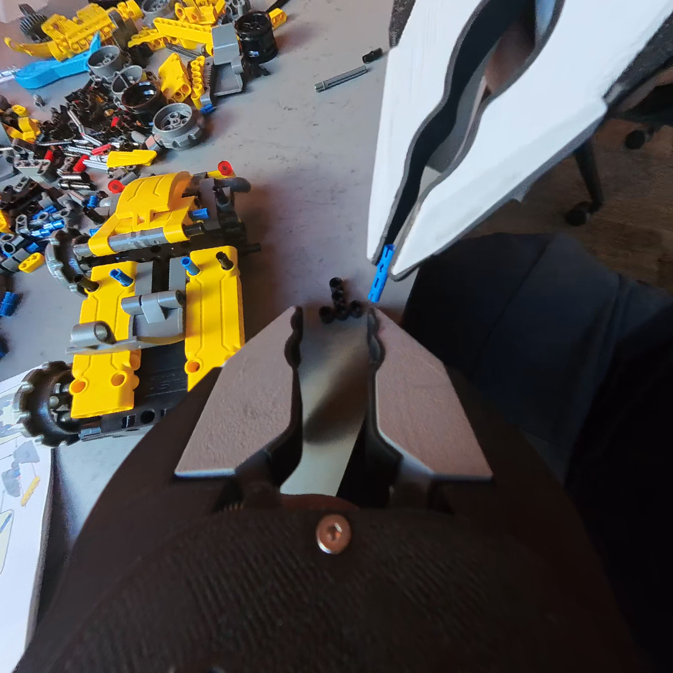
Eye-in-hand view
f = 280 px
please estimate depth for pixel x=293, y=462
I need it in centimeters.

7.5 centimeters

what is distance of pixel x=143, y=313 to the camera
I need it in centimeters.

12.7 centimeters

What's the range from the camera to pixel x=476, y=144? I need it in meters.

0.079 meters

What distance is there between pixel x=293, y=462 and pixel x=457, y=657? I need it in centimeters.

4.7 centimeters

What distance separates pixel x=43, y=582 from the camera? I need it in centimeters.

12.9 centimeters

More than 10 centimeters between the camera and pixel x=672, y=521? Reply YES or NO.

YES

